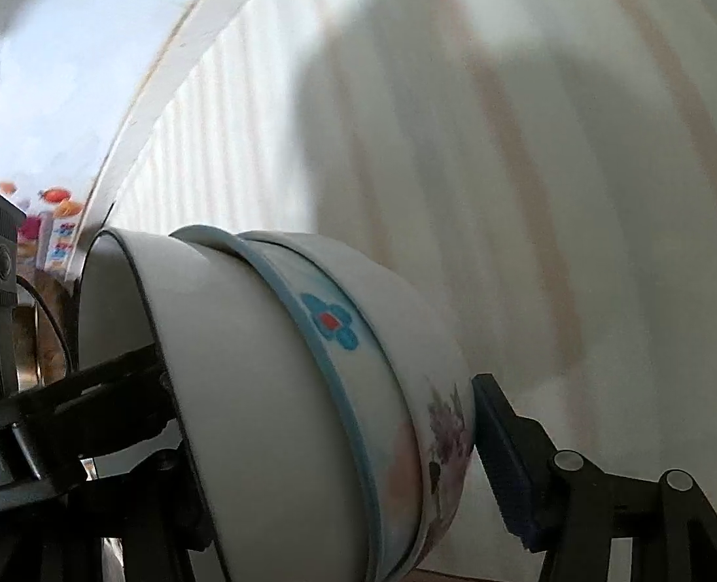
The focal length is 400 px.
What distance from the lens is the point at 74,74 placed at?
11.98 inches

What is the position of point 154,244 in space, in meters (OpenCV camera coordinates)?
(-0.042, -0.009, 0.075)

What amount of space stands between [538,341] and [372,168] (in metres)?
0.121

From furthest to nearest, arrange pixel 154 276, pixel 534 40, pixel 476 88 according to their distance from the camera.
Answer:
pixel 476 88, pixel 534 40, pixel 154 276

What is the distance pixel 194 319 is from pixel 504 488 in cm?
7.6

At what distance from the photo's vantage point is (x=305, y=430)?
0.217 ft

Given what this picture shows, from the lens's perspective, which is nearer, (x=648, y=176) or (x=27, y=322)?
(x=648, y=176)

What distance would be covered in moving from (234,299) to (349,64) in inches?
7.69

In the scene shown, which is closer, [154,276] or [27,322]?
[154,276]

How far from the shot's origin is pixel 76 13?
0.229 m

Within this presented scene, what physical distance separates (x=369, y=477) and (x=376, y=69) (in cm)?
20.4

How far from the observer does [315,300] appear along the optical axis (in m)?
0.080

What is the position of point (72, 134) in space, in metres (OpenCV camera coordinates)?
(-0.373, -0.199, 0.398)

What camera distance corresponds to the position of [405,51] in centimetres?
18.5

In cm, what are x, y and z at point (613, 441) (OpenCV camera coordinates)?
(10.1, 6.1, 13.0)

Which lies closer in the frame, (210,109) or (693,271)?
(693,271)

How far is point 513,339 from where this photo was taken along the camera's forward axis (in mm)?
160

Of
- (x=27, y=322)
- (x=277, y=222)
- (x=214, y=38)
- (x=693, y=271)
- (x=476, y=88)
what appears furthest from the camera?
(x=27, y=322)

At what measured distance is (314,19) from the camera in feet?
0.759

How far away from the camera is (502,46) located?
0.150 m

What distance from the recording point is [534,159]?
0.148 metres

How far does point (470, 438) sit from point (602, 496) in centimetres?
4.0

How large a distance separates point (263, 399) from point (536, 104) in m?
0.153
